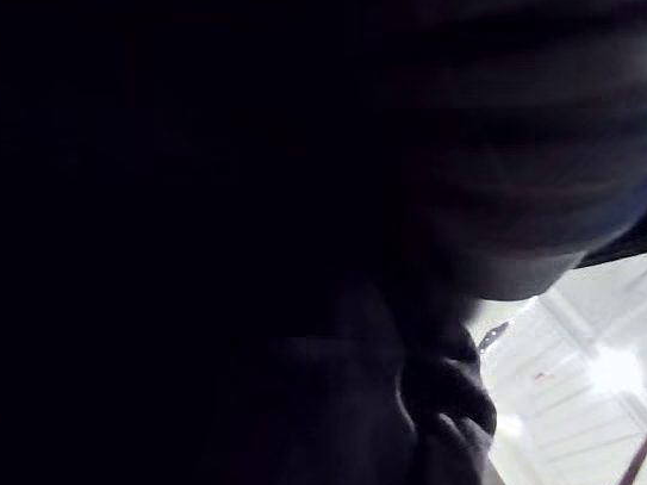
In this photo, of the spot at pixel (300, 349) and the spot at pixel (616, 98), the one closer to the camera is the spot at pixel (300, 349).
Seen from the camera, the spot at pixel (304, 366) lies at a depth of 6cm.
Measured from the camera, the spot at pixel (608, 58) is 9cm away.
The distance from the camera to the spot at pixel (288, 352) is 6cm.
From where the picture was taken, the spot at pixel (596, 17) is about 9cm away.
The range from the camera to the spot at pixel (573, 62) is 9cm.
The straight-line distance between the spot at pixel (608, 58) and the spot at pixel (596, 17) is 1cm.
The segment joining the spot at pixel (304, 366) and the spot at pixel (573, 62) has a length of 9cm.
